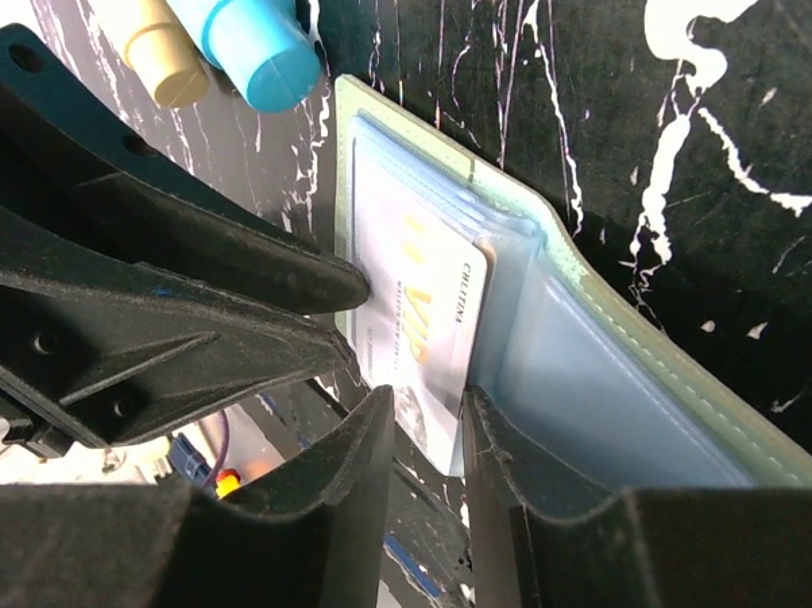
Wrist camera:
the pale credit card z distance from camera ... 6.0 in
the beige cylinder z distance from camera ... 8.5 in
the beige cylinder left/right of gripper ... Left
